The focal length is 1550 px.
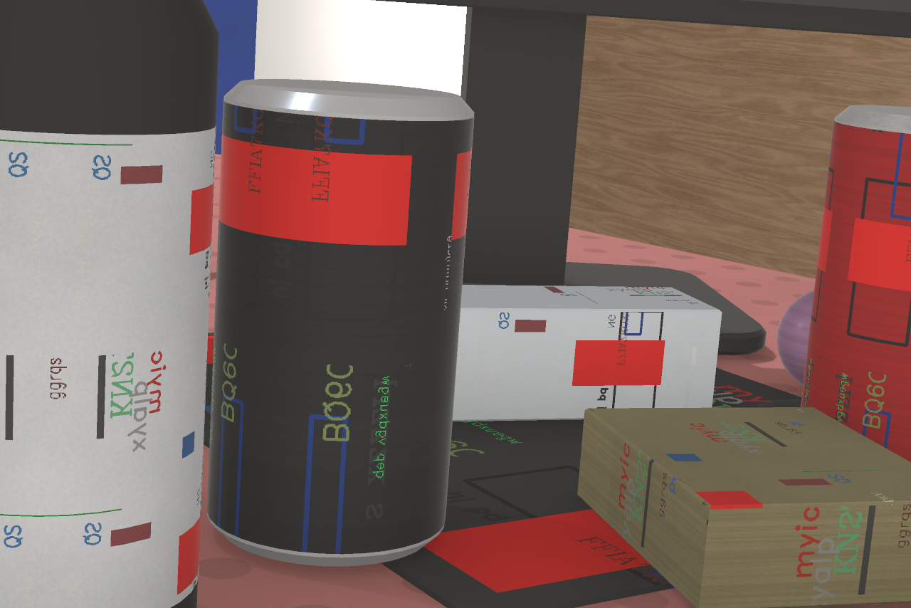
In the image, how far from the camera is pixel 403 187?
0.385 metres

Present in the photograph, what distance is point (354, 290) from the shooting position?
38.6cm

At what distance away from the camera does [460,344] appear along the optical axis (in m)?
0.544

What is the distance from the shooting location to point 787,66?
442.1cm

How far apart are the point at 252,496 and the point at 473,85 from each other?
1.237ft

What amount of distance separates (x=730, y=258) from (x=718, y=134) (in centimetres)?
38.4

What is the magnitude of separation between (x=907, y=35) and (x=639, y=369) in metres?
0.280

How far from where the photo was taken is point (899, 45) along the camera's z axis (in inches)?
157.67

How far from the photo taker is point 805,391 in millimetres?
507

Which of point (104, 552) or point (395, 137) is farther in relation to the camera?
point (395, 137)

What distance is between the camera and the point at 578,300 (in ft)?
1.873

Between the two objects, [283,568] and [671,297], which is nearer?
[283,568]

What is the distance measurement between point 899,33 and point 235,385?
1.520ft

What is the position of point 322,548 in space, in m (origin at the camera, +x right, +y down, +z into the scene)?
(-0.034, 0.063, 0.399)

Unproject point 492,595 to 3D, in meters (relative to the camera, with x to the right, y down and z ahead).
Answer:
(0.009, 0.074, 0.393)

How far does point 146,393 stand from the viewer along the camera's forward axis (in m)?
0.320

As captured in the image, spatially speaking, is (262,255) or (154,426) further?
(262,255)
